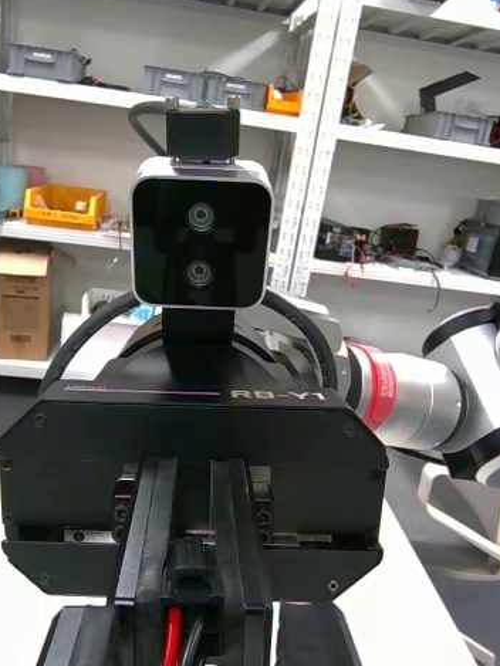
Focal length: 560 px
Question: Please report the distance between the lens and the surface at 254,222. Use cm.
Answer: I'd estimate 17 cm.

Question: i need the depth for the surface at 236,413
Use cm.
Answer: 16 cm from the camera.

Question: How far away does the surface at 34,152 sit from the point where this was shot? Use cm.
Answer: Approximately 263 cm.

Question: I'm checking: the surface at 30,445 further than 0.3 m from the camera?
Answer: No.

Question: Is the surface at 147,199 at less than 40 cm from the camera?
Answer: Yes.

